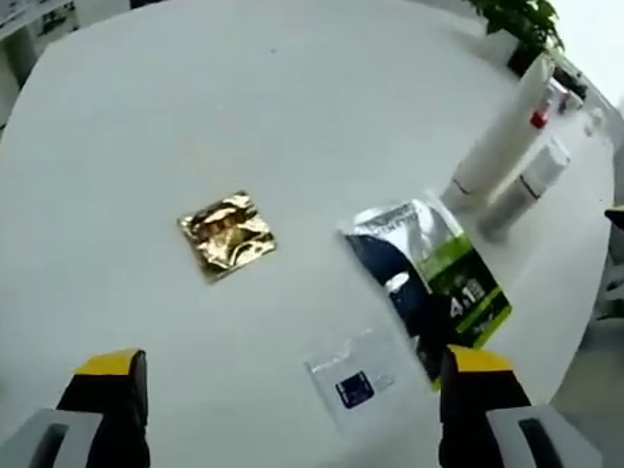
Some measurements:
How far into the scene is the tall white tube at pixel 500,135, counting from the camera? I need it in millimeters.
172 millimeters

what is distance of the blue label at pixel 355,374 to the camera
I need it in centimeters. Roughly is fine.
18 centimeters

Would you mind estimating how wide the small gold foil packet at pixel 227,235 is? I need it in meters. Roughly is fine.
0.06 meters

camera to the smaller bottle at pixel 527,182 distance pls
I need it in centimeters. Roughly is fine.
18 centimeters

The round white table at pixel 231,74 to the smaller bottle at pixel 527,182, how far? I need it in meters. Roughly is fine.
0.37 meters

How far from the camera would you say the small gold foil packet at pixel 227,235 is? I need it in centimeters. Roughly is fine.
22 centimeters

